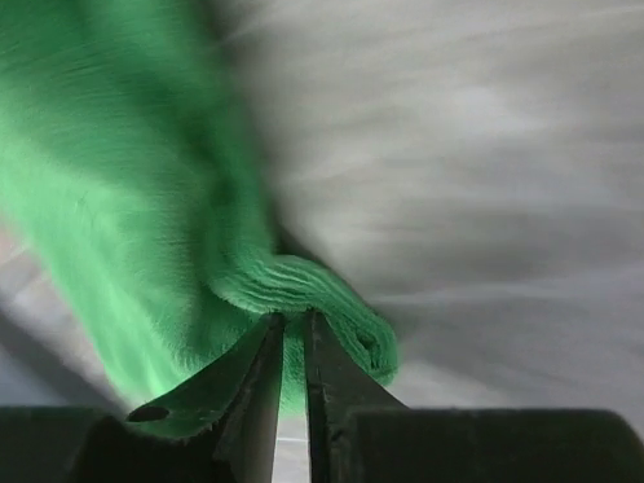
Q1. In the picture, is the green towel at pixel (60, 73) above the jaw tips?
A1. yes

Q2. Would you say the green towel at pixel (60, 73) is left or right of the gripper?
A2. left

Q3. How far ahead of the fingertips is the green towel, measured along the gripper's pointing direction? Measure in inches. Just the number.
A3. 1.9

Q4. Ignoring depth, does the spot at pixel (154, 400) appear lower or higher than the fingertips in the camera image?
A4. lower

